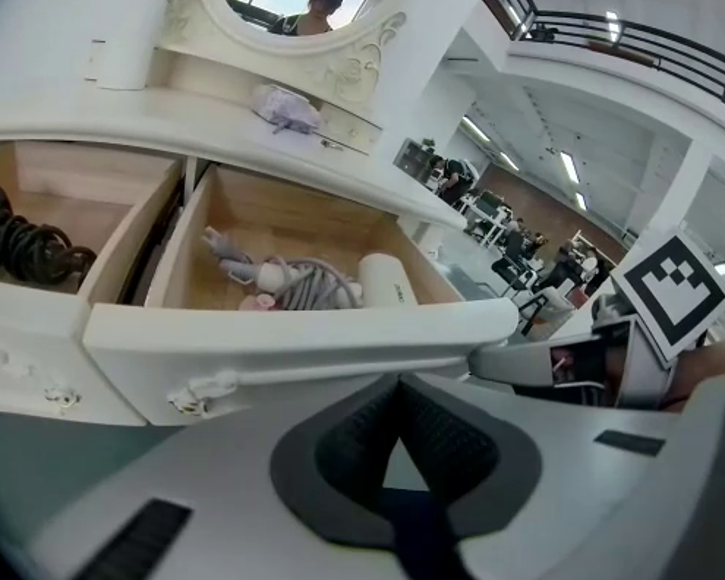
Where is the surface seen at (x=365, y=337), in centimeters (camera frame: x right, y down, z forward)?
(0.2, 2.9, 13.6)

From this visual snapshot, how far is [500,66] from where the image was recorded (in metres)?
1.569

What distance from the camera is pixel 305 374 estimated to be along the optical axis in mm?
130

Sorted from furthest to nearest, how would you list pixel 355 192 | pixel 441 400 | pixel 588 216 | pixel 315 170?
1. pixel 588 216
2. pixel 355 192
3. pixel 315 170
4. pixel 441 400

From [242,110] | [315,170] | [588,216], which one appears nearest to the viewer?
[315,170]

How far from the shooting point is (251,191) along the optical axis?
29.4 cm

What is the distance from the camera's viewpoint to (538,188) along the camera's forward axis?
12.551ft

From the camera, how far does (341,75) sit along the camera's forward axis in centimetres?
42.5

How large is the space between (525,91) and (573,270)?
288.8 centimetres

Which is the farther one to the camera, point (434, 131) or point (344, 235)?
point (434, 131)

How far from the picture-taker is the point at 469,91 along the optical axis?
275.0 cm

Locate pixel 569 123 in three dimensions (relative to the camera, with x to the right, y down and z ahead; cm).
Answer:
(302.7, -242.0, 183.6)

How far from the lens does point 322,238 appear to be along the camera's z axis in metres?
0.395

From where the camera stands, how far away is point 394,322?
149mm

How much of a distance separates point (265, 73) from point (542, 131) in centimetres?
469.6

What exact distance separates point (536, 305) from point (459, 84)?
386.2 centimetres

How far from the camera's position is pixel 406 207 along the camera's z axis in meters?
0.320

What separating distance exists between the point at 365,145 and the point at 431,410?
596 mm

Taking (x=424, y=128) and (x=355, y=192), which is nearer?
(x=355, y=192)

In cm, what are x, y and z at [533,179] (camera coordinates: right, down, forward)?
(402.9, -255.8, 384.8)

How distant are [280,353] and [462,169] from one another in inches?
154.07

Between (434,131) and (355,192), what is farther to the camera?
(434,131)

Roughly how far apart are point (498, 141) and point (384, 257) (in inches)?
220.23
